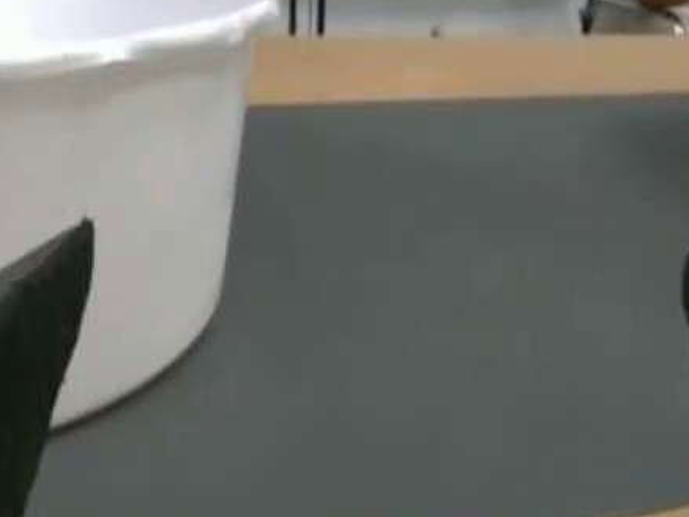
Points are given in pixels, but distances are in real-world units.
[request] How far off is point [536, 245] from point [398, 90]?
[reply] 10.1 in
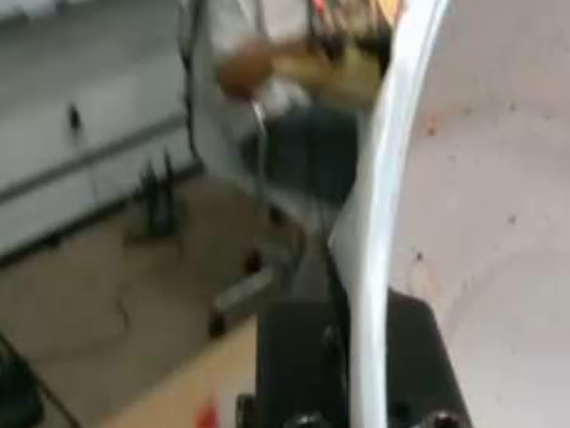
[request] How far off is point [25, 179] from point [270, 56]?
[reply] 63.4 in
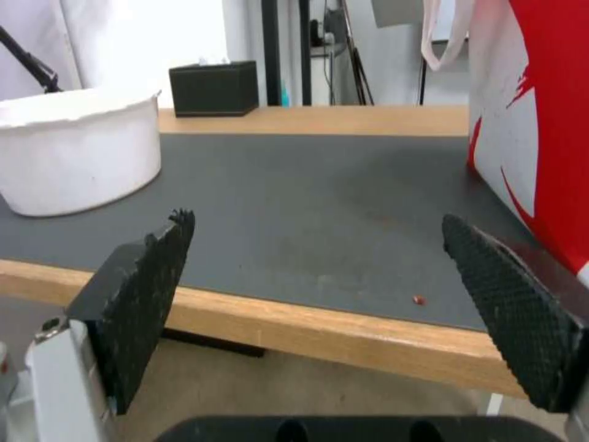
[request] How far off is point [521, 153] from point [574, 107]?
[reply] 2.5 in
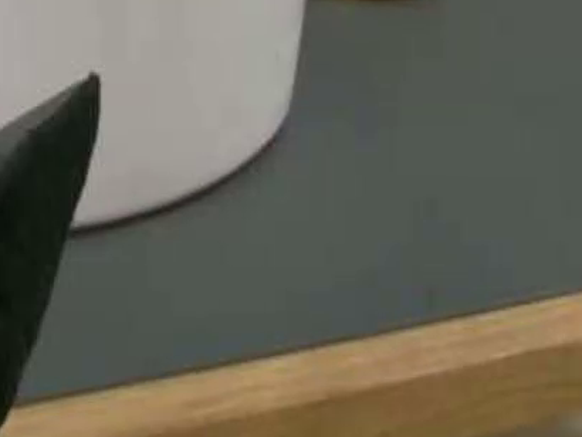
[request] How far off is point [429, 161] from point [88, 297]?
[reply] 5.4 in
